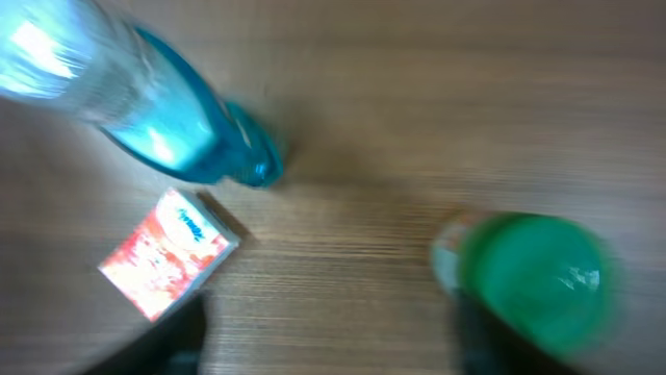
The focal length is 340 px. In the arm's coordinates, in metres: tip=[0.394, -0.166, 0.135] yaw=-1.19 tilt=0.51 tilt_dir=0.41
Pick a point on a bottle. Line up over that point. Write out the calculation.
Bottle: pixel (88, 67)
Going straight down, the gripper lands at: (334, 246)
Error right in the picture ≈ -0.060 m
Error up in the picture ≈ 0.063 m
Picture right, in the arm's axes = (cos(yaw), sin(yaw)) = (cos(-1.19), sin(-1.19)) = (0.372, -0.928)
Picture up, in the arm's axes = (-sin(yaw), cos(yaw)) = (0.928, 0.372)
Move = error right * picture right + error up * picture up = -0.060 * (0.372, -0.928) + 0.063 * (0.928, 0.372) = (0.036, 0.079) m
Goal = tip + move = (0.394, -0.166) + (0.036, 0.079) = (0.430, -0.087) m
Length of the move = sqrt(0.036^2 + 0.079^2) = 0.087 m
Lined up before the move (within 0.02 m)? 0.087 >= 0.02, so no
